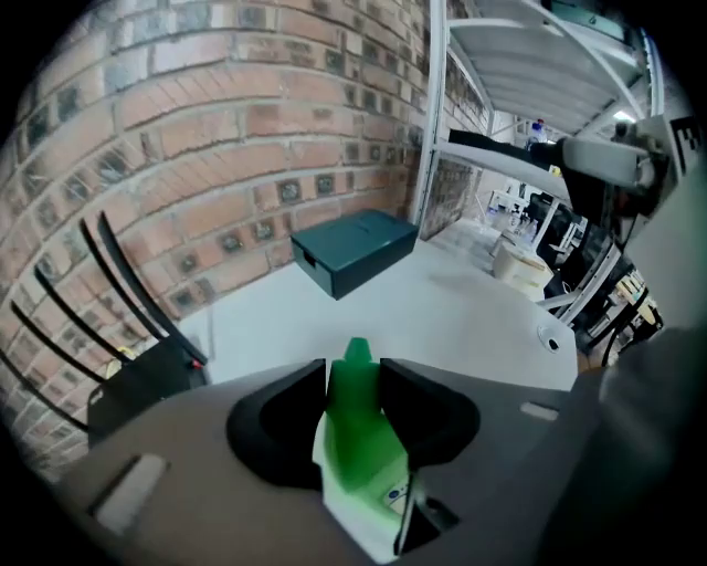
### I want to know how far the spot at (211, 326) is from the camera. Measure in cm. Return JSON.
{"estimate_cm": 22.8}

### I want to know how far the spot at (305, 217) is from the camera. Measure in cm. Return JSON.
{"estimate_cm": 32.4}

### I want to know how far the spot at (368, 399) is from the camera. Measure in cm. Return JSON.
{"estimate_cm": 8.7}

### I want to know how far the spot at (376, 383) is from the camera. Measure in cm. Return JSON.
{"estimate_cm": 9.2}

### I want to know how far the spot at (215, 304) is from the camera. Measure in cm. Return JSON.
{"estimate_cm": 26.3}

### I want to know how far the spot at (326, 295) is from the camera. Measure in cm. Return JSON.
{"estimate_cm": 29.1}

### Could you tell me how far apart the spot at (376, 383) and the spot at (368, 399) really are? Measure in cm. Return JSON.
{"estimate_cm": 1.1}

